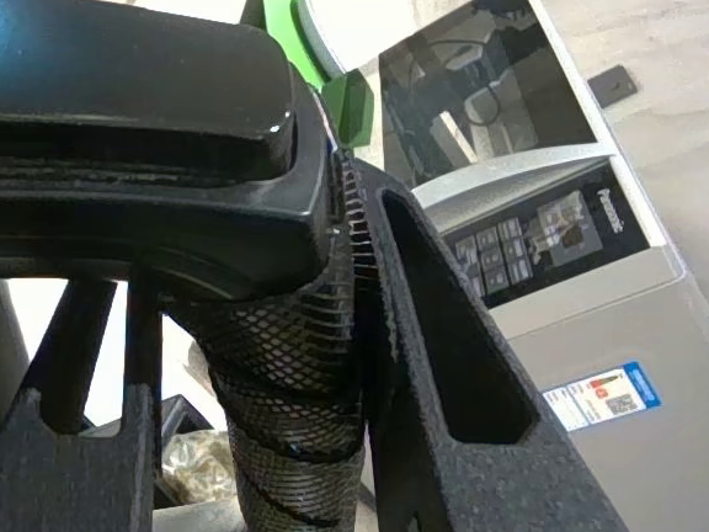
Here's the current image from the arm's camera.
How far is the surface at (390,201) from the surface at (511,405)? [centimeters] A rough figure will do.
4 centimeters

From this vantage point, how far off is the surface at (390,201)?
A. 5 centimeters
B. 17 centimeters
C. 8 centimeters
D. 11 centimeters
D. 11 centimeters

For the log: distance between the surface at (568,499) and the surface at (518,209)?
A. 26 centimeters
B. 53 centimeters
B. 53 centimeters

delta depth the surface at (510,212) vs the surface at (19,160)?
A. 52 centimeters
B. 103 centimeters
A. 52 centimeters

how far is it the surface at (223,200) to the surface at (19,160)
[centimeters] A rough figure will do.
2 centimeters

